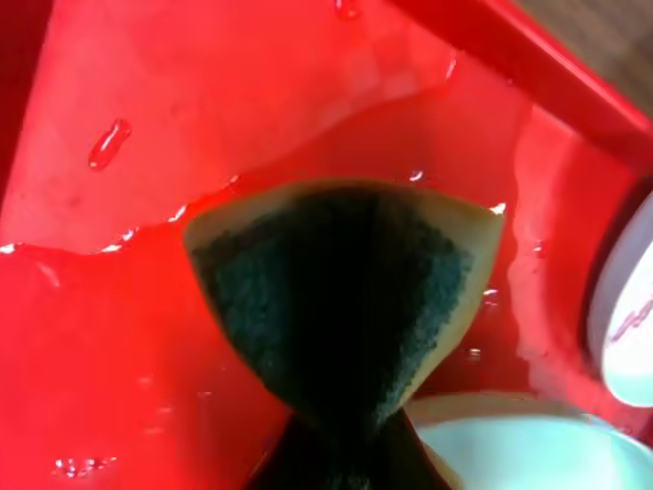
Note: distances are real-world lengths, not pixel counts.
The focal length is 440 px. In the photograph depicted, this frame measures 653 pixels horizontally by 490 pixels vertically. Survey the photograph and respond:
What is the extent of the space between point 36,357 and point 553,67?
0.604ft

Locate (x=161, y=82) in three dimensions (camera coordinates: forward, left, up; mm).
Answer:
(117, 43, 42)

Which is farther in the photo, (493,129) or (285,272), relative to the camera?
(493,129)

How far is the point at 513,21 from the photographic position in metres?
0.128

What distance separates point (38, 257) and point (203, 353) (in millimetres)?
56

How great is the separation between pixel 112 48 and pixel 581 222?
191mm

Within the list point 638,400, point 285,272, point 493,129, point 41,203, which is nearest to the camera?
point 285,272

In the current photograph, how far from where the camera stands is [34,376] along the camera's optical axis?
0.434 ft

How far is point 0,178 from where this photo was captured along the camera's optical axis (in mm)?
111

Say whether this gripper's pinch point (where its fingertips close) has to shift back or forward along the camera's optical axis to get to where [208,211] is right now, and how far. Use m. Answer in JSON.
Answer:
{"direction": "forward", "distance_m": 0.038}

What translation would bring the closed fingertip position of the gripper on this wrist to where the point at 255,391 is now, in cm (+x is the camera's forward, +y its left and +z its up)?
(6.6, 3.0, -1.9)

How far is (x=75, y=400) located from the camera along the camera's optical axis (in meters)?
0.139

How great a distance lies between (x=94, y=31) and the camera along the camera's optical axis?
0.109 meters

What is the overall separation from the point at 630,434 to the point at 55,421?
330 mm

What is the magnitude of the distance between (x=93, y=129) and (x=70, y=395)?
0.264 ft

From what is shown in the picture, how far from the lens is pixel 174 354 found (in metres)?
0.145

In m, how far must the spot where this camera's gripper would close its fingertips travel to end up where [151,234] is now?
0.074

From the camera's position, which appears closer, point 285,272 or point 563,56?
point 285,272

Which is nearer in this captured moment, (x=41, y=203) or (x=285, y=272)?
(x=285, y=272)

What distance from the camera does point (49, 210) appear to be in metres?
0.119

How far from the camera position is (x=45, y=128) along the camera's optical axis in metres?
0.112

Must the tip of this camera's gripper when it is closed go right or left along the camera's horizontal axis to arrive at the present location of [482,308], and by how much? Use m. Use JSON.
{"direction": "right", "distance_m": 0.064}

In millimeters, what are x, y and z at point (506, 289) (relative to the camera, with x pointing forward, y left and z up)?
(191, -80, -19)

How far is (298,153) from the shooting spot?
136 mm

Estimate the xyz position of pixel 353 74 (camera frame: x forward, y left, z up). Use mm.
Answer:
(134, -8, 52)

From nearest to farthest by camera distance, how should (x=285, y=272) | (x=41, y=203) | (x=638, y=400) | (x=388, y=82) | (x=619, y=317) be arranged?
(x=285, y=272), (x=41, y=203), (x=388, y=82), (x=619, y=317), (x=638, y=400)
